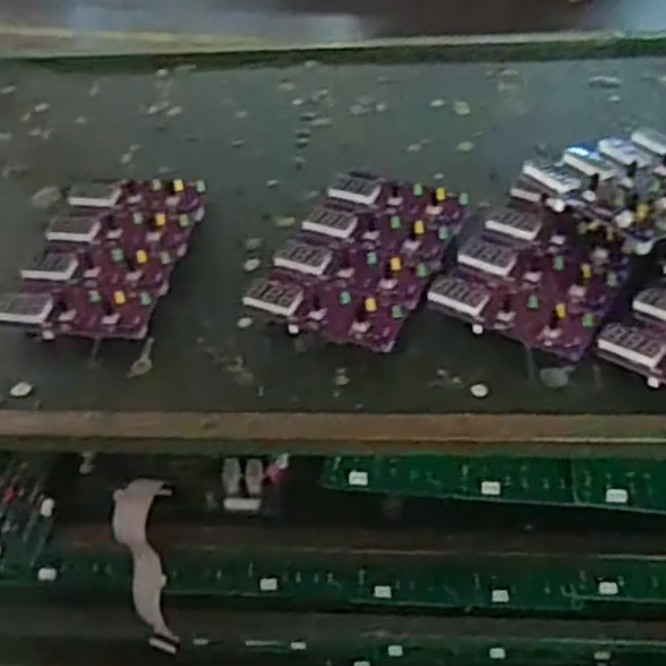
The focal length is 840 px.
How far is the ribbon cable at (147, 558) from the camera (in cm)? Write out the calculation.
Edges: (141, 478), (155, 648)
True span ≈ 13.6 cm
Apparent span = √((155 − 141)² + (648 − 478)²) = 171 px
Depth = focal length × true span ÷ apparent span = 840 × 13.6 ÷ 171 = 66.8 cm
